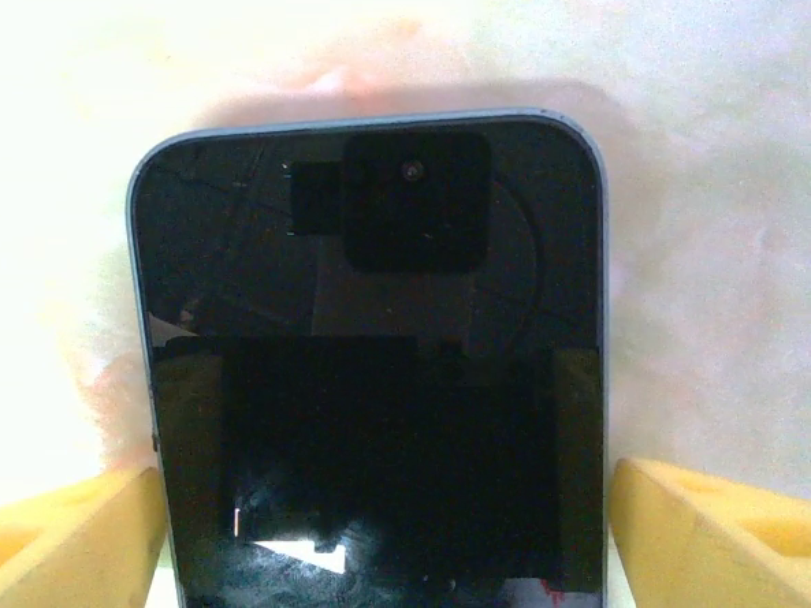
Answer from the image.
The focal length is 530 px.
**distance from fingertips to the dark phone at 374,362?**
Close to 2.4 centimeters.

